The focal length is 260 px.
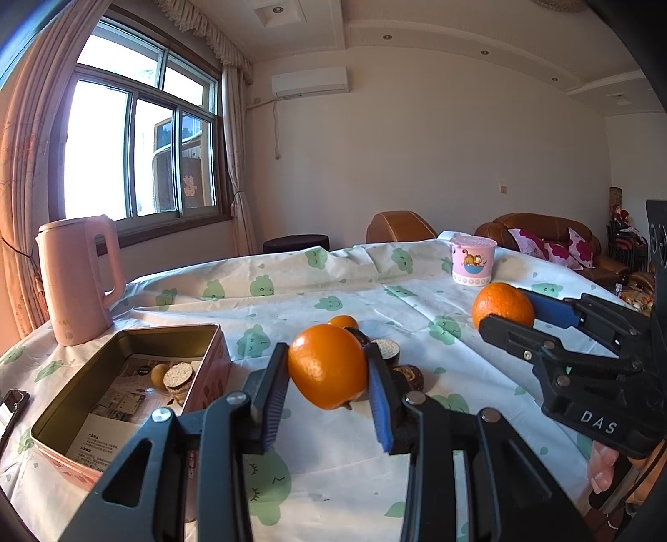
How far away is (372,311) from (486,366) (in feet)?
0.607

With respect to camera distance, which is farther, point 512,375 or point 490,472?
point 512,375

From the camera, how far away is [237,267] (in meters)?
0.471

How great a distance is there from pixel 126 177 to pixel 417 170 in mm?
2511

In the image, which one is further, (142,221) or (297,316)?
(142,221)

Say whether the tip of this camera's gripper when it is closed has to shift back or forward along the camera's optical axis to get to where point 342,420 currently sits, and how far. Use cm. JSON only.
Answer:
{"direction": "forward", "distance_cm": 4.9}

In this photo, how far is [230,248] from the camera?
7.506ft

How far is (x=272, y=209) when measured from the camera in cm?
257.6

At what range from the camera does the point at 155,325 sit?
13.73 inches

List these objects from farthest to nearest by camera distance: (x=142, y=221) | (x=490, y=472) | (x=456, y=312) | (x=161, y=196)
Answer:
1. (x=161, y=196)
2. (x=142, y=221)
3. (x=456, y=312)
4. (x=490, y=472)

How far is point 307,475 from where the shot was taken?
0.433 ft

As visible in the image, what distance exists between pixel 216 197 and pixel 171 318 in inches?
83.42

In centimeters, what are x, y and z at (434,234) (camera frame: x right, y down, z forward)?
(62.5, -29.1, 135.8)

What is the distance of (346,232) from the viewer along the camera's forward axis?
258.4cm

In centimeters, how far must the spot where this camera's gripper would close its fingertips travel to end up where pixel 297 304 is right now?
28.9

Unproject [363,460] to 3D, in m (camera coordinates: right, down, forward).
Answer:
(0.025, 0.117, 0.141)

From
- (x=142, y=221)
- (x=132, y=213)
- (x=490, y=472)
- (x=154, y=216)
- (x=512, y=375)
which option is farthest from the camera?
(x=154, y=216)

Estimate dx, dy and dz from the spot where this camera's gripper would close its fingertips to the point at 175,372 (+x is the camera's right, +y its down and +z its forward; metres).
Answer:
(-0.136, 0.044, 0.061)

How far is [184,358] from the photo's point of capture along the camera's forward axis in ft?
0.860

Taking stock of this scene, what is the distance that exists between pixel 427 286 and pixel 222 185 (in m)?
2.290

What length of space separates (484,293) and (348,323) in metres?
0.165

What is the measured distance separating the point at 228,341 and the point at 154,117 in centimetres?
191.3

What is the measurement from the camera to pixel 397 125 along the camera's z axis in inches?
85.53

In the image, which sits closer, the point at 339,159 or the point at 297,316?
the point at 297,316

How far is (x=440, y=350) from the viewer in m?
0.256

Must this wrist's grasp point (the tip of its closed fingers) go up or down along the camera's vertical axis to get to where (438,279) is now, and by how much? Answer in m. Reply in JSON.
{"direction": "up", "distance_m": 0.047}

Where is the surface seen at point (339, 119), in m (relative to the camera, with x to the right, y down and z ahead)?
(0.137, -1.706, 2.213)
